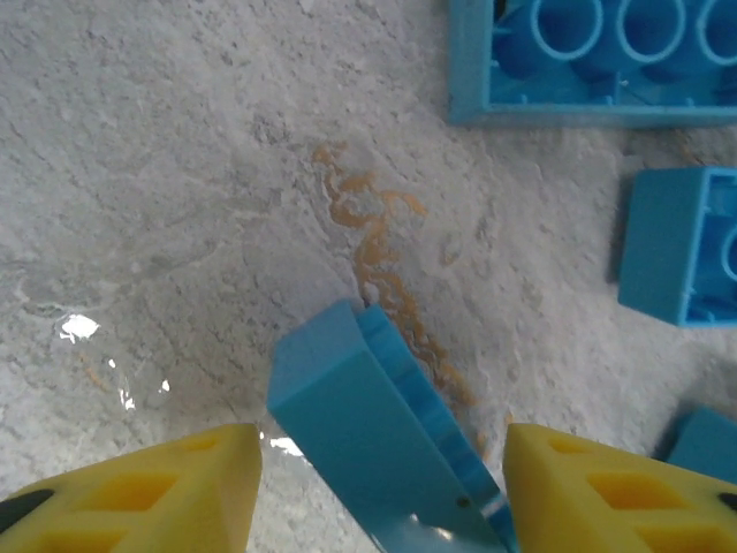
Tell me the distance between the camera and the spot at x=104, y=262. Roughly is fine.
about 4 inches
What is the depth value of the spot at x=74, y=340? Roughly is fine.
about 4 inches
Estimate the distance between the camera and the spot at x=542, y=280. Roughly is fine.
about 4 inches
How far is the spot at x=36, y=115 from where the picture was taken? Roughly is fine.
about 3 inches
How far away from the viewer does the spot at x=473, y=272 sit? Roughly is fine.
about 4 inches
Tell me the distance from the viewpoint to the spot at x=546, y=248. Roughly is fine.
about 4 inches
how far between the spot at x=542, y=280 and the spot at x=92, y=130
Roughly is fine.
about 4 inches
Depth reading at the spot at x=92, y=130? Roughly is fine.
about 3 inches
